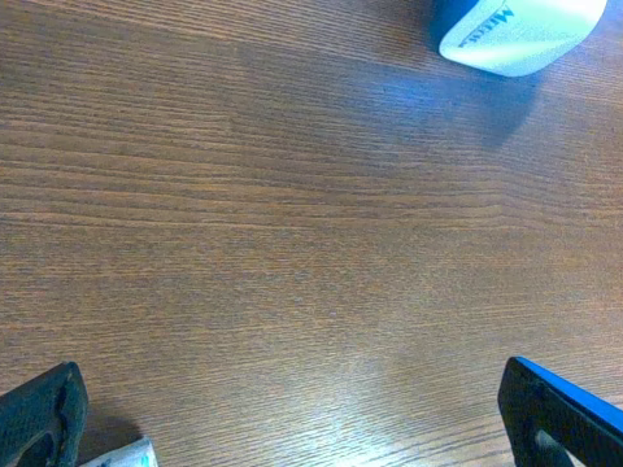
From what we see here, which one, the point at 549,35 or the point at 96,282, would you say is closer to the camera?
the point at 96,282

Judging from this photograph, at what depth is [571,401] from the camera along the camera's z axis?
75mm

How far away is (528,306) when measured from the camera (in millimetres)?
308

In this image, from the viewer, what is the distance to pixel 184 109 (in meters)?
0.22

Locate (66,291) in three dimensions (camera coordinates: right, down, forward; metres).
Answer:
(-0.114, 0.027, 0.190)

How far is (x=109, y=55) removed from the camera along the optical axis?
8.12 inches

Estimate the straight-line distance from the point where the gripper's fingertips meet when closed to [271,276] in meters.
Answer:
0.14

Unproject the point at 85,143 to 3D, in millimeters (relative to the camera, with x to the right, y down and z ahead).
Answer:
(-109, -44, 198)

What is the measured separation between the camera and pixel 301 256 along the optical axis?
0.24 m

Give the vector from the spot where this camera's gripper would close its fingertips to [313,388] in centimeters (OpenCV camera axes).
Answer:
(0.6, 5.3, 14.0)

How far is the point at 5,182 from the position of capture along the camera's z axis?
0.602ft

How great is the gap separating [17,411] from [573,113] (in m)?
0.40

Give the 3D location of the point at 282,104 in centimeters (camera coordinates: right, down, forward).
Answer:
(-1.7, -7.4, 24.3)

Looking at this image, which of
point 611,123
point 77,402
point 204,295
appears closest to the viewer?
point 77,402

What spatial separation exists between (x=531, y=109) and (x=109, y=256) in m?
0.31

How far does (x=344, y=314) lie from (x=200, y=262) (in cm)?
8.9

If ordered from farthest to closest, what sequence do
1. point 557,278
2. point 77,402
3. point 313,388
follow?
1. point 557,278
2. point 313,388
3. point 77,402

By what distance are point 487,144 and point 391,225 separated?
0.339 feet

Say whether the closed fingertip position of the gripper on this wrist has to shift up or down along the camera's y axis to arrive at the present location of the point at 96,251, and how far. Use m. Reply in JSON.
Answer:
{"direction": "up", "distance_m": 0.025}

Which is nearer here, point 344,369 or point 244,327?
point 244,327

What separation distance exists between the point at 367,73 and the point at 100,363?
0.22 meters

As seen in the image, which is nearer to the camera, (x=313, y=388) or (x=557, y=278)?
(x=313, y=388)

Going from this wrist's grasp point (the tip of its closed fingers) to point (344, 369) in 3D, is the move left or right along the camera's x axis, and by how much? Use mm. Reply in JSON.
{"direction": "right", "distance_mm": 24}

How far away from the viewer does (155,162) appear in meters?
0.21

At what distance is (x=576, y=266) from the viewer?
0.33 metres

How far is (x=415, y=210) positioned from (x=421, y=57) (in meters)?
0.10

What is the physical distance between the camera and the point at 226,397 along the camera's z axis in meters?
0.22
